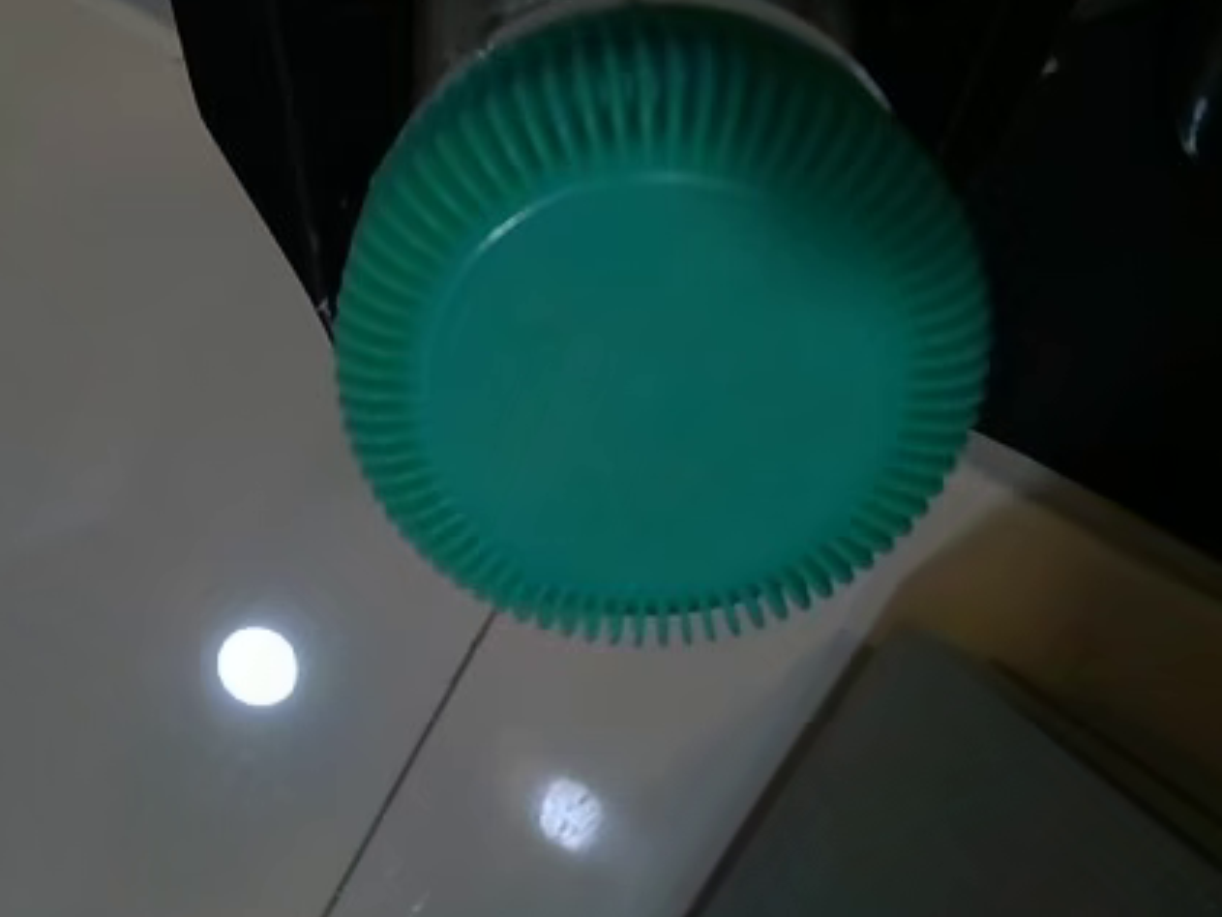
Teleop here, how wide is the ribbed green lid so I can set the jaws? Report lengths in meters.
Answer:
0.036 meters.
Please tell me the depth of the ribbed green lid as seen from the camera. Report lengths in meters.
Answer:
0.062 meters.
